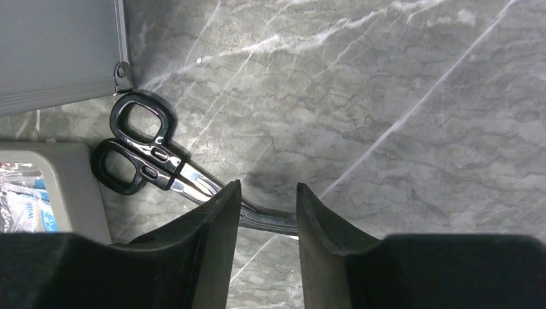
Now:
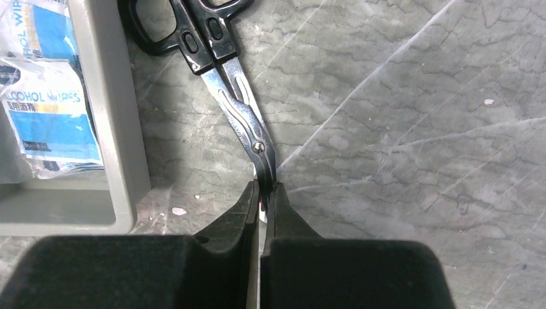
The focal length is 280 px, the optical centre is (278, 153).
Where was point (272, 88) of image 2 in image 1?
hidden
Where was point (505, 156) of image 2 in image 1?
hidden
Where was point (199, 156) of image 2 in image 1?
hidden
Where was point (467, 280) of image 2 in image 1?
out of view
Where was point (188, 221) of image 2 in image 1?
out of view
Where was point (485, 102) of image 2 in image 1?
hidden
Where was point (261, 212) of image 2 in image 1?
on the gripper
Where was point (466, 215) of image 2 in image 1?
out of view
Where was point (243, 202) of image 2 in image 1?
on the gripper
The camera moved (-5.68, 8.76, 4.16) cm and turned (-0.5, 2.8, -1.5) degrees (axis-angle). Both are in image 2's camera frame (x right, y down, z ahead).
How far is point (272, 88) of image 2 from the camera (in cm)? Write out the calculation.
Match in image 1: hidden, so can't triangulate
Depth by eye ≈ 13.6 cm
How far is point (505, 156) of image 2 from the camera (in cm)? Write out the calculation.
Match in image 1: hidden, so can't triangulate
Depth by eye ≈ 14.2 cm
